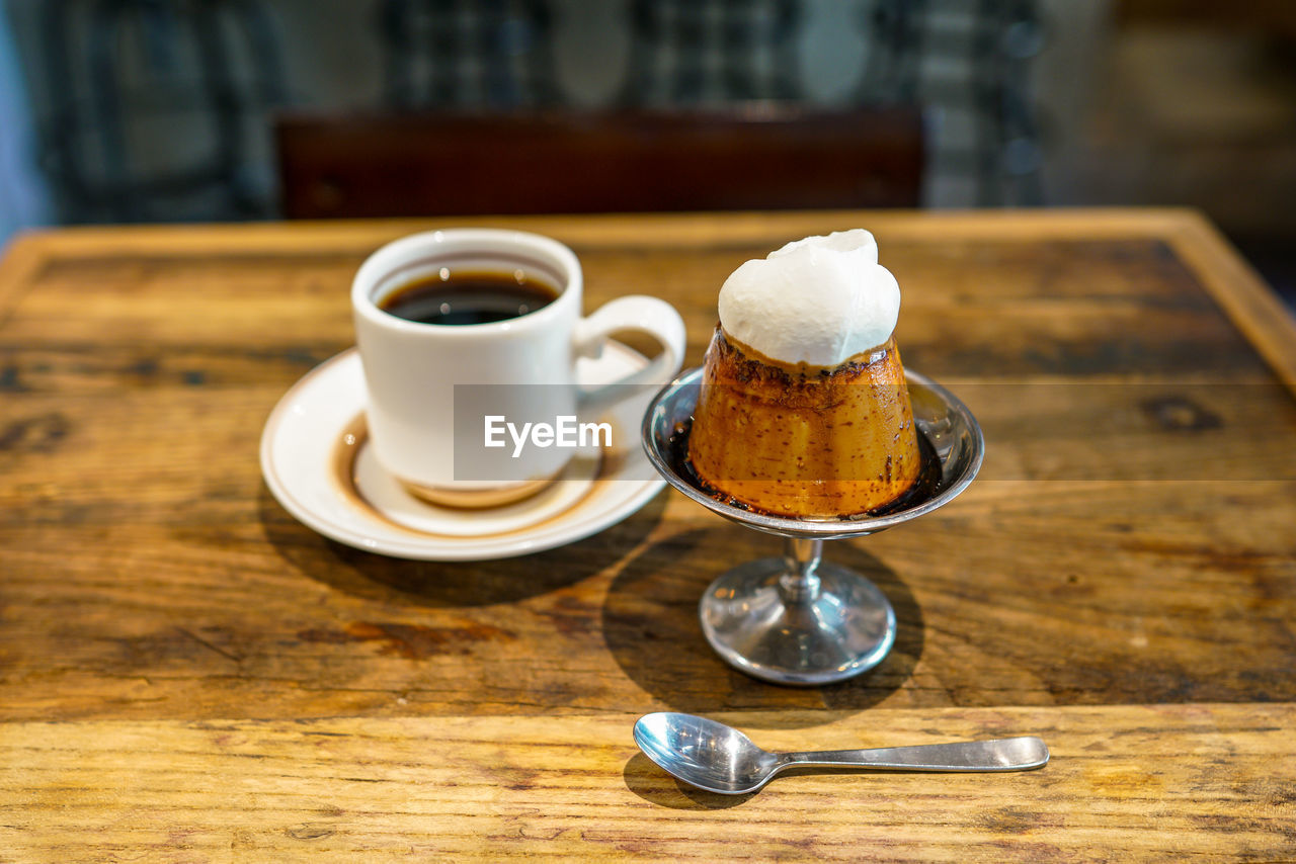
need width of the metal dessert stand located at <799, 583>

10.9 cm

Determine whether the custard pudding located at <808, 384> is wider than 3 cm. True or false?

true

depth of the metal dessert stand located at <799, 583>

53.0 cm

Whats the length of the metal spoon located at <759, 766>

12.9 cm

